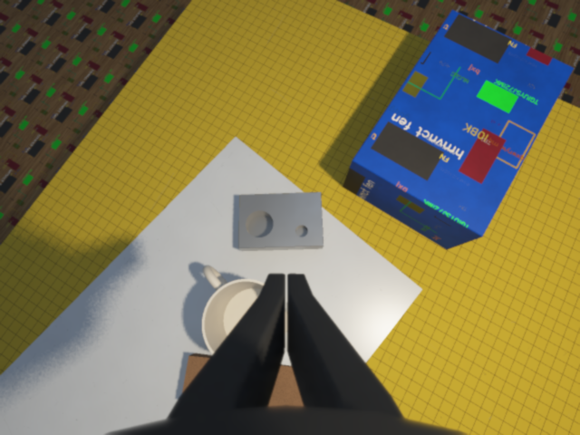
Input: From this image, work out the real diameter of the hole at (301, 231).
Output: 1.6 cm
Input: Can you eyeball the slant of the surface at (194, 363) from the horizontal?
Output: 9 deg
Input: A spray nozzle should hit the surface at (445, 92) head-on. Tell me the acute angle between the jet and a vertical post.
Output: 0 deg
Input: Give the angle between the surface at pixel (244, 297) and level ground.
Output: 1 deg
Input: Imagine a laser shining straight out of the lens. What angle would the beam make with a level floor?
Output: 76 deg
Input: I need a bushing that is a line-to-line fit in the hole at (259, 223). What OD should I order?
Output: 3.6 cm
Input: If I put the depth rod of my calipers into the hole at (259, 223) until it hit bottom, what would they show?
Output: 2.3 cm
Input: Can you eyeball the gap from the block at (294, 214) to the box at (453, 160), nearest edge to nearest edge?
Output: 3.5 cm
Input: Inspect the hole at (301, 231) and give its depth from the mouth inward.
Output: 1.4 cm
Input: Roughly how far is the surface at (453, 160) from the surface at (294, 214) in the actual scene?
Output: 19.5 cm
